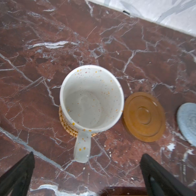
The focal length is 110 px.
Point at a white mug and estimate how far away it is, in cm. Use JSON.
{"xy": [90, 102], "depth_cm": 23.9}
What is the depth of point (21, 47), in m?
0.263
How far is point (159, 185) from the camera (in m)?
0.071
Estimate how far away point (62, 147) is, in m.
0.217
